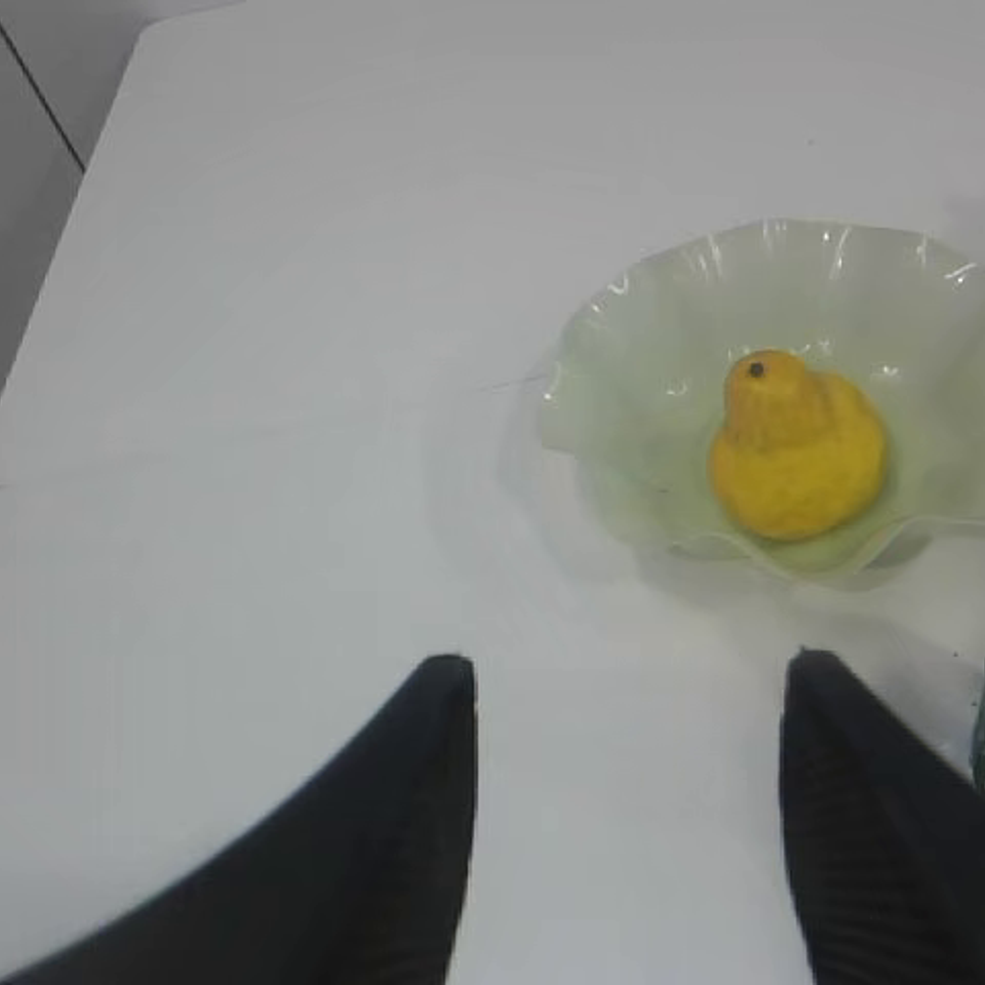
Is the yellow pear's pixel x-coordinate less than half the image width?
No
Which side should I shove the yellow pear from, right or left, so it slides out of the frame across the more distant side edge?
Right
